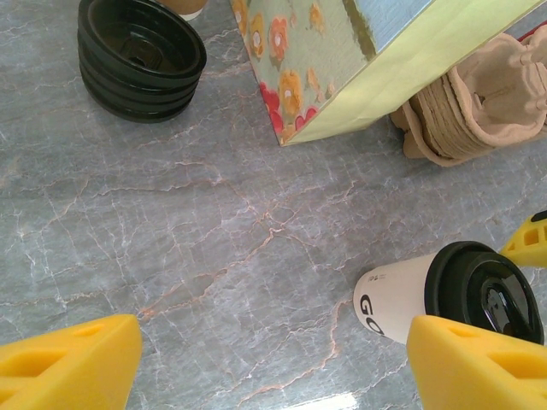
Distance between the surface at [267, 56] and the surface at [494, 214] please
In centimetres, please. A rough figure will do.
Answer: Straight line: 34 centimetres.
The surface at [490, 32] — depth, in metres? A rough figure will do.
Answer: Roughly 0.23 metres from the viewpoint.
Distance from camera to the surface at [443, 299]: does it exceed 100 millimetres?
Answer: yes
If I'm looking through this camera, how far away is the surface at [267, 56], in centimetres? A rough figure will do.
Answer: 31 centimetres or so.
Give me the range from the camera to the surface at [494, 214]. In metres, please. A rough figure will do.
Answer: The surface at [494, 214] sits about 0.42 metres away.
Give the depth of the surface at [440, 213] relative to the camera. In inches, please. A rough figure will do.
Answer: It's roughly 15 inches from the lens.
